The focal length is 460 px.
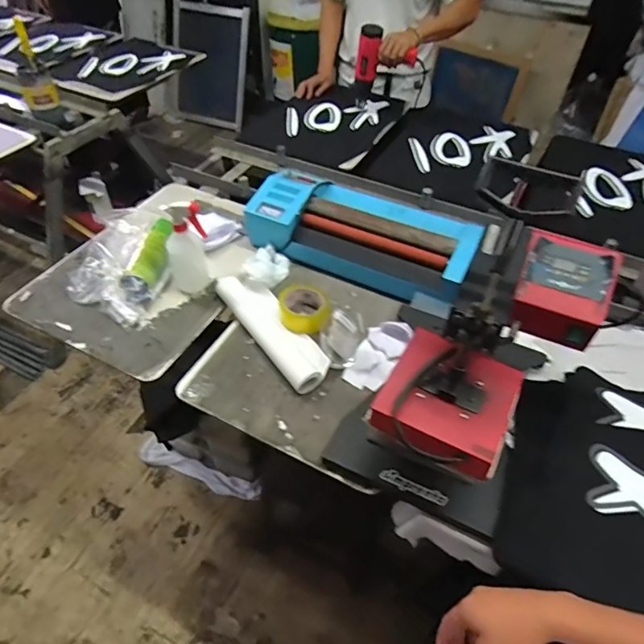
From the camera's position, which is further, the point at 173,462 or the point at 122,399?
the point at 122,399

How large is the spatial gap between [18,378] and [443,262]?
5.367 ft

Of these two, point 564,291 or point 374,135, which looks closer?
point 564,291

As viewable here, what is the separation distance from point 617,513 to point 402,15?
1.584m

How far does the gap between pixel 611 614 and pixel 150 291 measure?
894mm

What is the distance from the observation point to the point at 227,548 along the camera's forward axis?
1.337 metres

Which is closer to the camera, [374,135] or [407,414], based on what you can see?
[407,414]

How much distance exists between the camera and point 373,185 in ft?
4.201

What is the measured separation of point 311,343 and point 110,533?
100.2 centimetres

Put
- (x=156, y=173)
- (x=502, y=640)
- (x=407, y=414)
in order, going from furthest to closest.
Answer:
(x=156, y=173), (x=407, y=414), (x=502, y=640)

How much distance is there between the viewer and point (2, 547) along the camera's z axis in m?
1.364

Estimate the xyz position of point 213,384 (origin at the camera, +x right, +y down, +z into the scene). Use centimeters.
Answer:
(-19.7, 11.3, 83.9)

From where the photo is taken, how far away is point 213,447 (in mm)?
1433

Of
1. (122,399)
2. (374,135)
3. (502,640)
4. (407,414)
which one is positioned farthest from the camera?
(122,399)

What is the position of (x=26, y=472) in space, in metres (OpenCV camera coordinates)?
(-0.968, 0.493, 1.517)

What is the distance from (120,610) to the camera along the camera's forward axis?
1.266m

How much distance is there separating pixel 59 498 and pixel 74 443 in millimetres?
186

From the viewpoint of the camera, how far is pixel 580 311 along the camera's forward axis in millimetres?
616

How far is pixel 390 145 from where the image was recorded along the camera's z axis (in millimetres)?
1501

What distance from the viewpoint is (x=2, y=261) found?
2.124 metres

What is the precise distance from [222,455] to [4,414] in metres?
0.844

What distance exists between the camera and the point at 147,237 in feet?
3.316

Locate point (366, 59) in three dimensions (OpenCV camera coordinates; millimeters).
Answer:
(140, -821, 1444)
